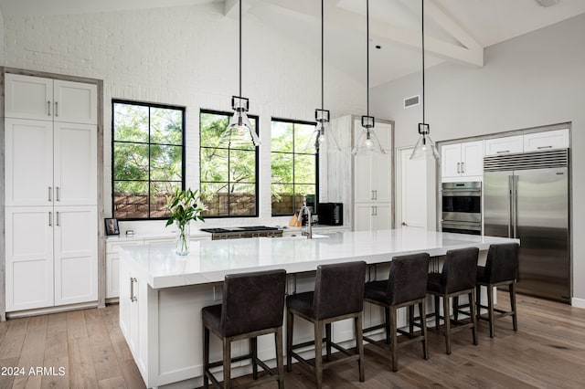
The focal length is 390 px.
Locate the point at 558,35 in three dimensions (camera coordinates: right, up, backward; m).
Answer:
(3.33, 1.99, -4.89)

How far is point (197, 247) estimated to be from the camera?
3.33 meters

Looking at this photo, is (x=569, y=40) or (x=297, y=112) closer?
(x=569, y=40)

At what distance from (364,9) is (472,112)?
2.22 meters

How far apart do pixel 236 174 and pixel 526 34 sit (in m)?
4.54

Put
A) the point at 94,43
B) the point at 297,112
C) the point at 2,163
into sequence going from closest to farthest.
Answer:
the point at 2,163 → the point at 94,43 → the point at 297,112

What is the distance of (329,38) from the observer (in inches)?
253

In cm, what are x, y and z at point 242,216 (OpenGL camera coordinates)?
(-80, -36, -629)

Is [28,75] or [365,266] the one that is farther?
[28,75]

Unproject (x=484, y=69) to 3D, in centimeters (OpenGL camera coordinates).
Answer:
(282, 183, -573)

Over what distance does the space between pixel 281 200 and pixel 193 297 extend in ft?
13.6

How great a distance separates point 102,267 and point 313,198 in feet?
12.2

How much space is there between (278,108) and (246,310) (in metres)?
4.77

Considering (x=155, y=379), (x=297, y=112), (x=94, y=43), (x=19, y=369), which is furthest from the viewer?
(x=297, y=112)

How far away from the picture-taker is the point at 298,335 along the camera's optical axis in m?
3.14

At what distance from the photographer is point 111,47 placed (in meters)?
5.21

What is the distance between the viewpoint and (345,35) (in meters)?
6.23

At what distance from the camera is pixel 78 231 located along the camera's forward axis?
4.53 m

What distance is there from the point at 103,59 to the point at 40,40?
708mm

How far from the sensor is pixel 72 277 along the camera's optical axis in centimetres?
450

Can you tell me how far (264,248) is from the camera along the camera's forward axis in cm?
331

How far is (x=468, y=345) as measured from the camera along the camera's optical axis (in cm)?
352

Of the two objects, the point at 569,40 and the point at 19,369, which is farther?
the point at 569,40
